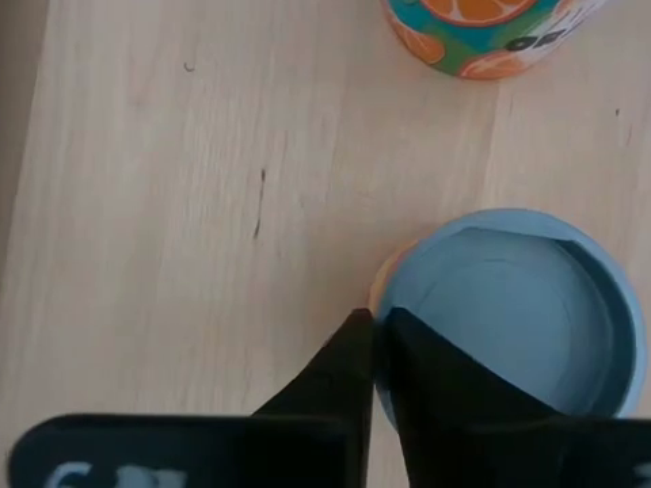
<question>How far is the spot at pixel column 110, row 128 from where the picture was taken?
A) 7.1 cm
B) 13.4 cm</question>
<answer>B)</answer>
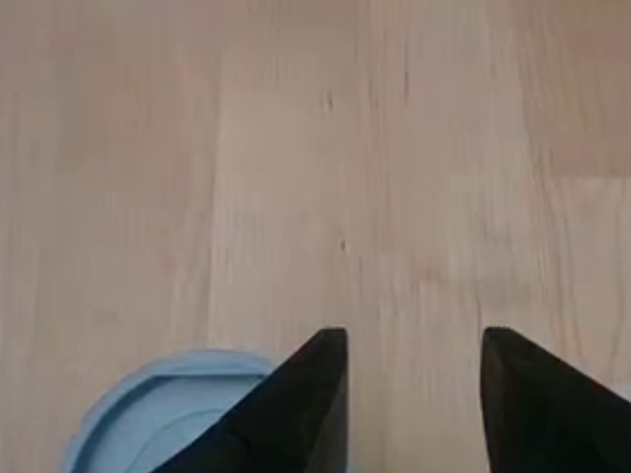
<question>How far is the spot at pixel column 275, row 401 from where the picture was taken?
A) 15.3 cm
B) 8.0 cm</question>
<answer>B)</answer>
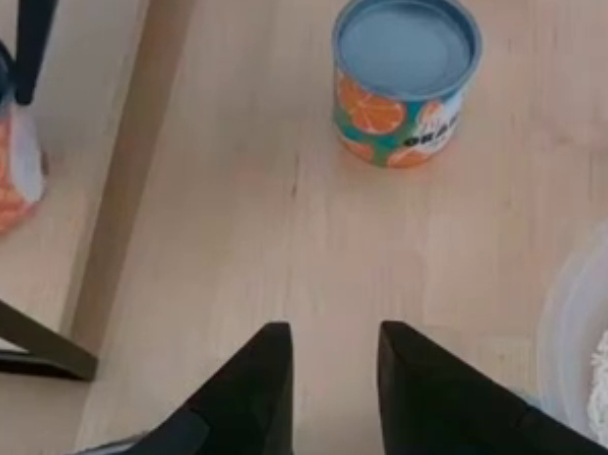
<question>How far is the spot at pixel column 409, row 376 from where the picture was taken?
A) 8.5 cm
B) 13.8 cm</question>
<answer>A)</answer>
